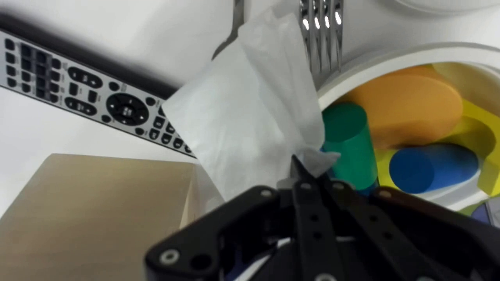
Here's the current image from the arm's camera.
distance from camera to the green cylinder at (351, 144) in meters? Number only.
0.167

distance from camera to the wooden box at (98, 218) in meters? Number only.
0.227

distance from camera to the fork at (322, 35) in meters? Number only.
0.180

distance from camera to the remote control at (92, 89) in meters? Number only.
0.191

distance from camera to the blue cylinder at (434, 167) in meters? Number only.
0.176

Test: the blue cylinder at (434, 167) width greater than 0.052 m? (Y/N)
N

